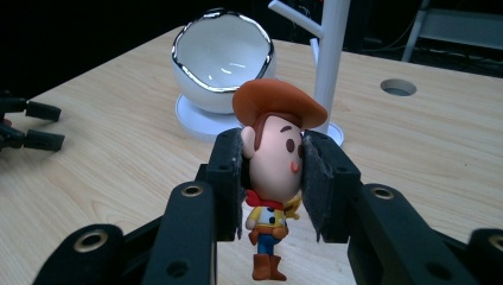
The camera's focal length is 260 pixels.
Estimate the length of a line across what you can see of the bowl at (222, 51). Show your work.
Real span ≈ 13.1 cm
Edges: (181, 92), (259, 25)
Span in pixels = √((259 − 181)² + (92 − 25)²) = 103 px
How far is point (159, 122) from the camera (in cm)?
37.6
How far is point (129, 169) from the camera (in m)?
0.313
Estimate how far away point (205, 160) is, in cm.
31.1
